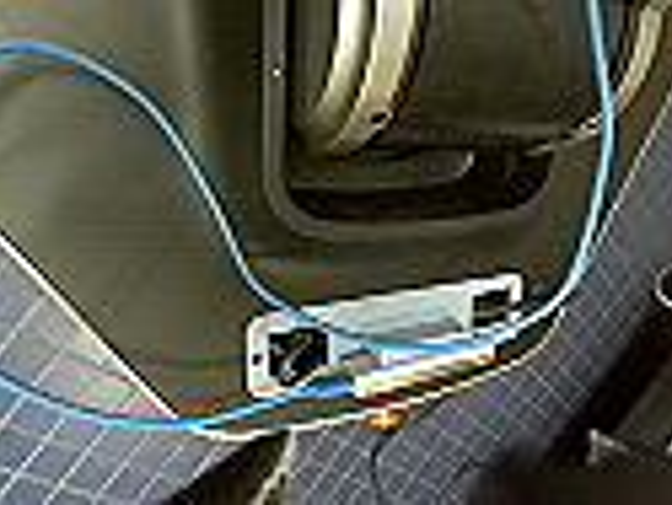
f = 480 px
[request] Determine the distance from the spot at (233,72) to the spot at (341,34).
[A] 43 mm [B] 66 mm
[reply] B
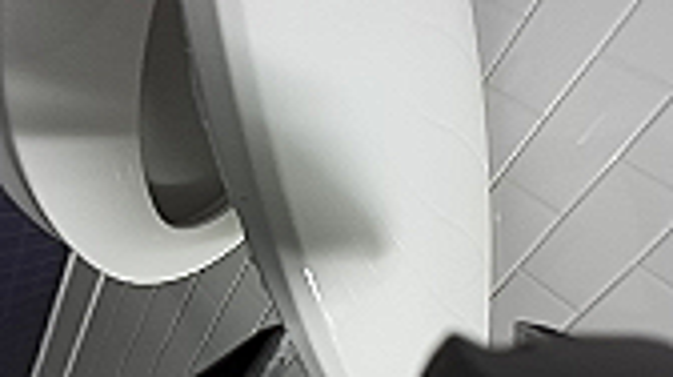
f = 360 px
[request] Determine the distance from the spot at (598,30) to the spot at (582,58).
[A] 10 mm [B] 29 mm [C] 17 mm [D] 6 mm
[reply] B
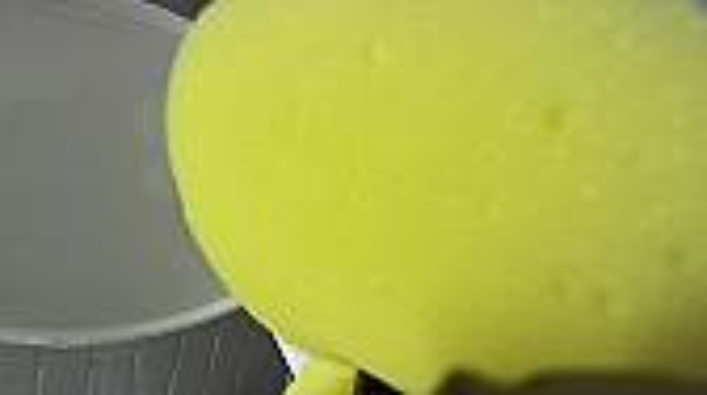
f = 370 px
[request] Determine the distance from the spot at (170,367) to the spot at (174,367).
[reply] 9 mm.
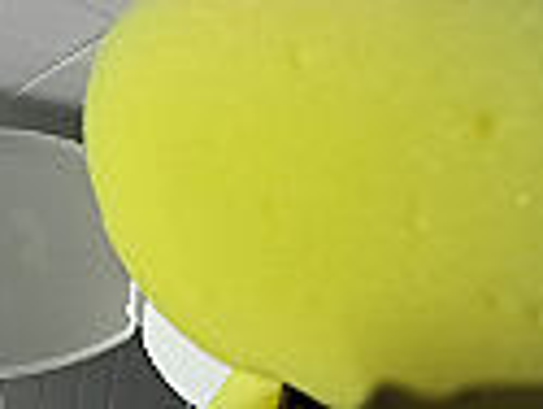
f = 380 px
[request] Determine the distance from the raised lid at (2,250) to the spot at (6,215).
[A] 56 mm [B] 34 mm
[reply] A
